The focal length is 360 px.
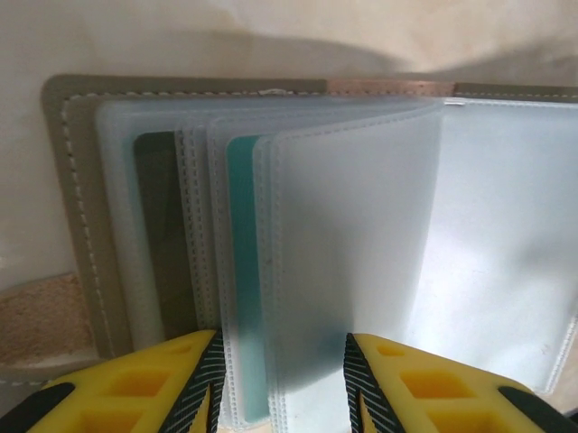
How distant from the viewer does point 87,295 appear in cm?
8.2

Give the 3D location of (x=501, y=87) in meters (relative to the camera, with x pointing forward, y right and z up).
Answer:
(0.111, 0.069, 0.042)

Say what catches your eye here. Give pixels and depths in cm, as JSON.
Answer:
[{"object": "teal card", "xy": [242, 271], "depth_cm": 8.2}, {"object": "dark olive card", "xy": [163, 244], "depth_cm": 8.2}]

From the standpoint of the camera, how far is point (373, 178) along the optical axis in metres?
0.09

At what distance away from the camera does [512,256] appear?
127mm

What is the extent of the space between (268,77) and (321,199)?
3.0 centimetres

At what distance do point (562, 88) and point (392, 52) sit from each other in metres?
0.08

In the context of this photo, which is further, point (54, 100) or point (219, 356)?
point (219, 356)

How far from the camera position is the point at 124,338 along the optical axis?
0.296 feet

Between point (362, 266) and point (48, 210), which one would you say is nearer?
point (48, 210)

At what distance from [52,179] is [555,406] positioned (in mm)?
335

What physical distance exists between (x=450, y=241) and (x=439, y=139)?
0.120ft

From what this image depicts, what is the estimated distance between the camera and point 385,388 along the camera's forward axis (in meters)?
0.06

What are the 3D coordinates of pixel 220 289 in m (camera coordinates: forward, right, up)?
(0.085, -0.015, -0.017)

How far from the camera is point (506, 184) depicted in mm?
112

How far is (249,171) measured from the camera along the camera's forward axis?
7.2 centimetres

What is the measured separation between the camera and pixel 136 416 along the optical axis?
58mm
